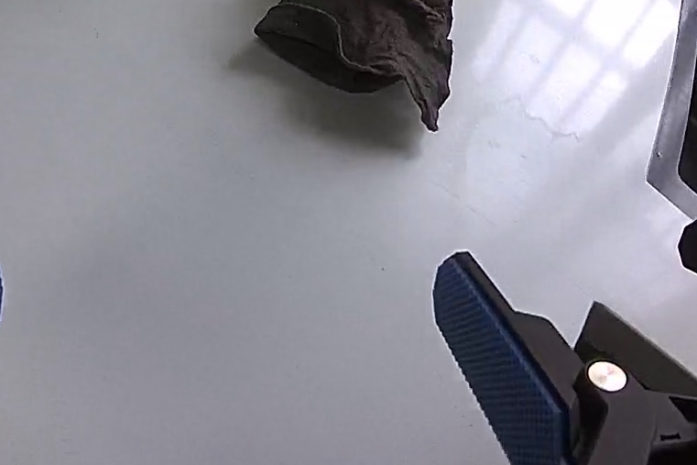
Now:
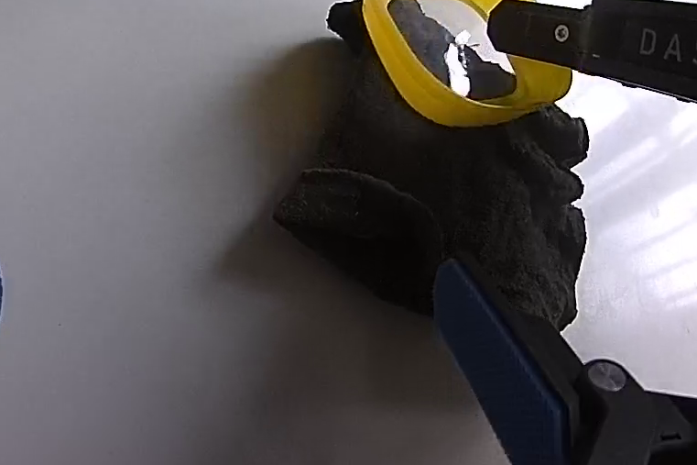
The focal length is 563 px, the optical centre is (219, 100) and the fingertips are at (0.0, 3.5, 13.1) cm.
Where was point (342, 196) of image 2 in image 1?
[288, 14]
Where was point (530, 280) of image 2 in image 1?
[401, 55]
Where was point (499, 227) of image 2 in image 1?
[381, 34]
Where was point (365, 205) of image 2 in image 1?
[301, 20]
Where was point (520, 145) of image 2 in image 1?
out of view
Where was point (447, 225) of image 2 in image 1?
[347, 32]
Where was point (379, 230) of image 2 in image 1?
[311, 36]
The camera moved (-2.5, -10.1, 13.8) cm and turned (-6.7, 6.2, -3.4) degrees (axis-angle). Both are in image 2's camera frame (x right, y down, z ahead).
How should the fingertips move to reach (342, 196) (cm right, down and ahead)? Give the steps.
In image 1: (288, 14)
Lens distortion: small
With the camera's turn undone = (288, 14) rotated by (6.7, -6.2, 3.4) degrees = (235, -51)
Disparity in y = -51 - 196 = -247 px
Pixels from centre = -51 - 100 = -151 px
Depth = (focal length × move down - pixels from centre × move ahead) / disparity = (563 × (-10.1) - (-151) × 13.8) / (-247) = (-5686.3 - (-2083.8)) / (-247) = -3602.5 / (-247) = 14.6 cm
Right of the camera ≈ 3.3 cm
Down from the camera ≈ 2.6 cm
From the fingertips = (right, down, depth) - fingertips = (3.3, 2.6, 14.6) - (0.0, 3.5, 13.1) = (3.3, -0.9, 1.5) cm
Between the fingers? no
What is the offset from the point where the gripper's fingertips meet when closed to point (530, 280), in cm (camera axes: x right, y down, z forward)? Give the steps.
In image 1: (401, 55)
Lens distortion: too large to triangulate
Estimated depth ≈ 13.5 cm
Right of the camera ≈ 8.8 cm
Down from the camera ≈ 5.1 cm
From the fingertips = (right, down, depth) - fingertips = (8.8, 5.1, 13.5) - (0.0, 3.5, 13.1) = (8.8, 1.6, 0.4) cm
Between the fingers? no
